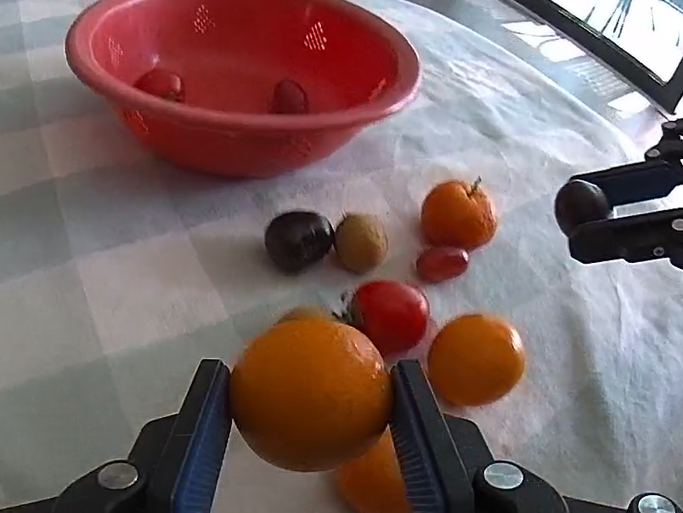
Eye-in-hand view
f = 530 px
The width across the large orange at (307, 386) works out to 1.4 inches.
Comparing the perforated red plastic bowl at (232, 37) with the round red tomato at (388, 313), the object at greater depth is the perforated red plastic bowl.
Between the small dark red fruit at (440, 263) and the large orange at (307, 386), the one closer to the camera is the large orange.
